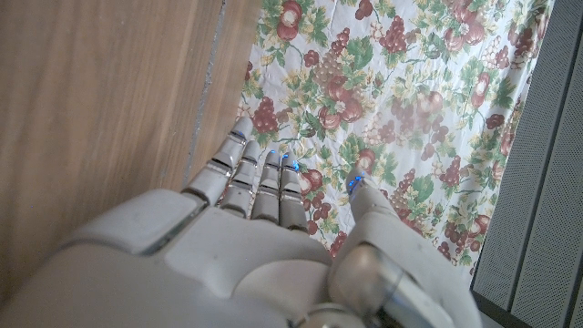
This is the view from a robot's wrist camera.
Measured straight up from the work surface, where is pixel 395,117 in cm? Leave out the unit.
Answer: 43.6
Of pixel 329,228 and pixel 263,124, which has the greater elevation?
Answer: pixel 329,228
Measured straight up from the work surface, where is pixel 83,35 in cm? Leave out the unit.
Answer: 0.0
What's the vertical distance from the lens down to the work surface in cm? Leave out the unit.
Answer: 10.4
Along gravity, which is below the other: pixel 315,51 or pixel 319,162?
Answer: pixel 315,51
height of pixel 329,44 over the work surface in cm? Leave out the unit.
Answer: 19.6
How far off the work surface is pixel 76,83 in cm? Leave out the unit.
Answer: 0.0
